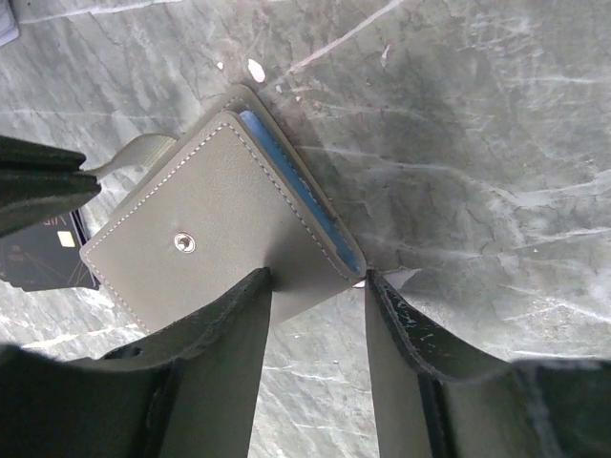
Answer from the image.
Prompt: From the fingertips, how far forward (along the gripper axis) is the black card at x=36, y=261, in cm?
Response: 5.1cm

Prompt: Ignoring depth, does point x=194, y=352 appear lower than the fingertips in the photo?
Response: Yes

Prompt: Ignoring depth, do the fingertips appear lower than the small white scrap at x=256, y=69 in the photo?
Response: Yes

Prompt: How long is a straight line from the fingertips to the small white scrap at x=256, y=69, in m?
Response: 0.077m

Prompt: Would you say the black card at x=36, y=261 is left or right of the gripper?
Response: Left

